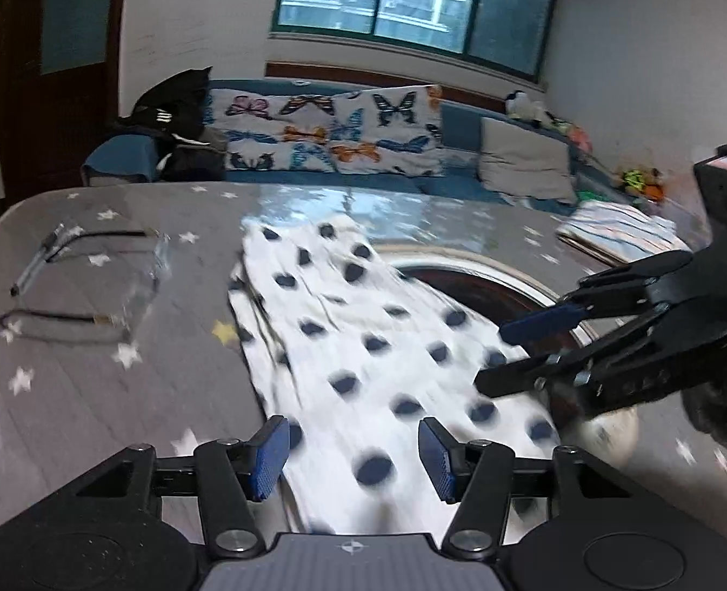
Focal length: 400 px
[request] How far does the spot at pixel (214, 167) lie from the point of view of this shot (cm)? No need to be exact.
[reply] 142
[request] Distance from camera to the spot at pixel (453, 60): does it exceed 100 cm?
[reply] yes
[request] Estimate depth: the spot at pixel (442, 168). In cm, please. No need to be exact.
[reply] 197
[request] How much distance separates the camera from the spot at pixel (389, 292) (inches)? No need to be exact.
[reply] 14
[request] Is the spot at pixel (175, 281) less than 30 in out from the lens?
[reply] yes
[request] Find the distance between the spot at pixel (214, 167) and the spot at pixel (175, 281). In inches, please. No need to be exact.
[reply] 50
